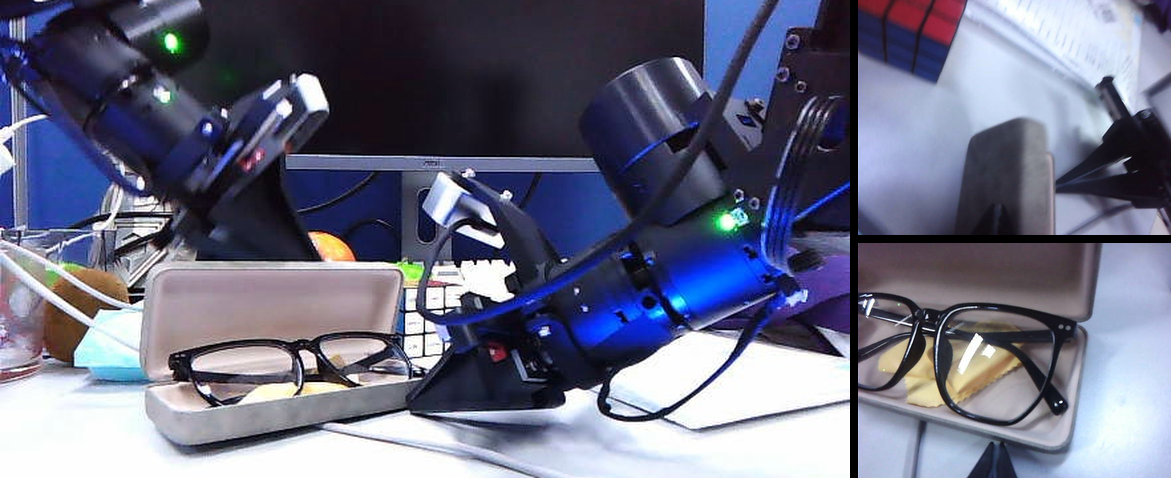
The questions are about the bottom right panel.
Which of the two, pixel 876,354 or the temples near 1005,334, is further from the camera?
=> pixel 876,354
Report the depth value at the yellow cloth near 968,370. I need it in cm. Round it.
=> around 11 cm
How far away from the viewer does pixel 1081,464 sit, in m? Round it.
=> around 0.09 m
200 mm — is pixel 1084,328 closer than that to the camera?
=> yep
